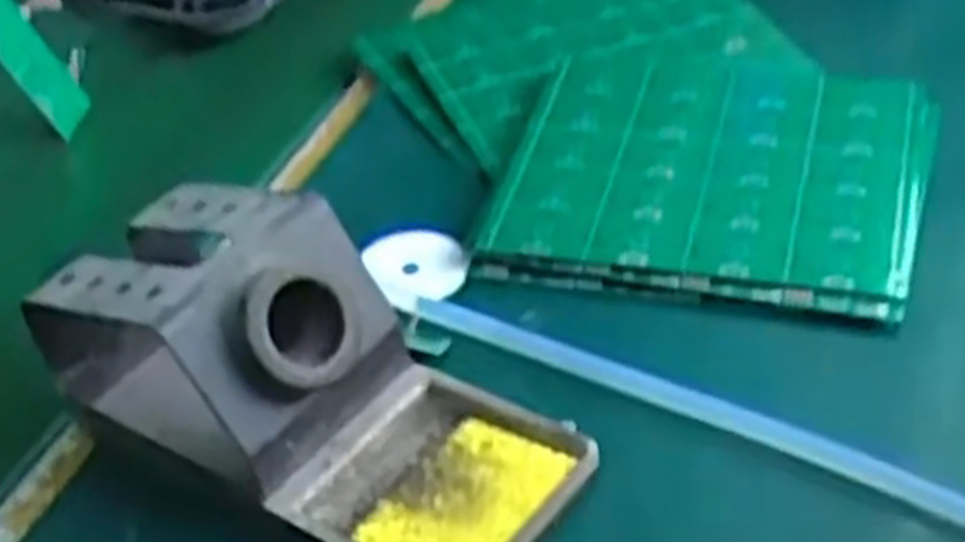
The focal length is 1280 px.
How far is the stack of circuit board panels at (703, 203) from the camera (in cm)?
46.8
